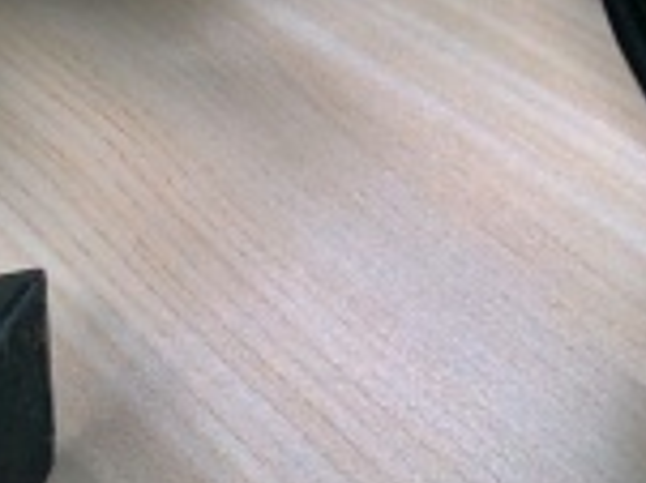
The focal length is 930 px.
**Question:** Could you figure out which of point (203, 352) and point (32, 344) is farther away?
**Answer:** Point (203, 352)

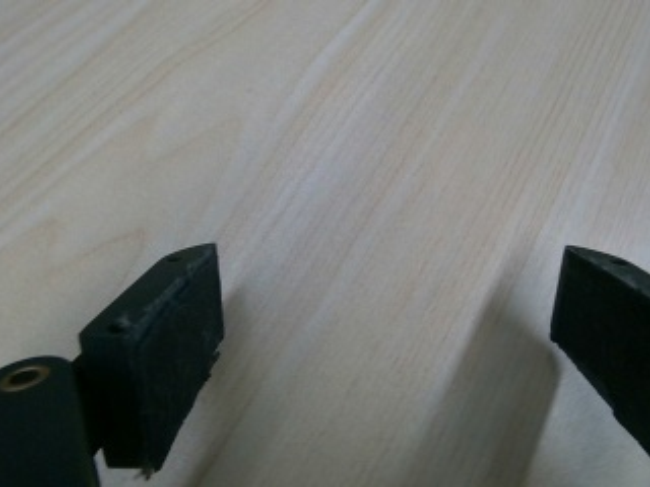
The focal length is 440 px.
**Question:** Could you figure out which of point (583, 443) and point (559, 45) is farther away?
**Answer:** Point (559, 45)

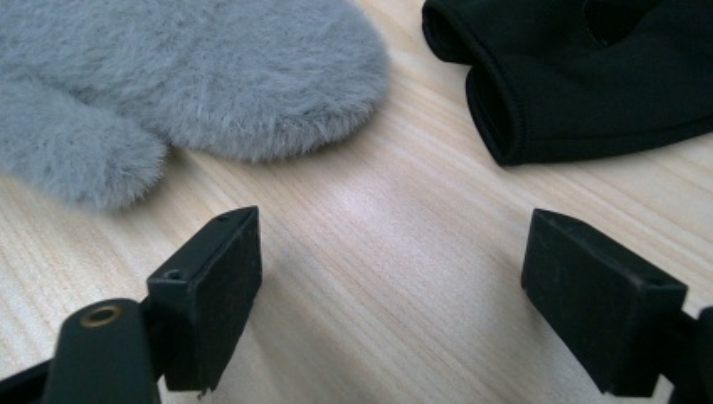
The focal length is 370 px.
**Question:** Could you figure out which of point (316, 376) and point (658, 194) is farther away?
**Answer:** Point (658, 194)

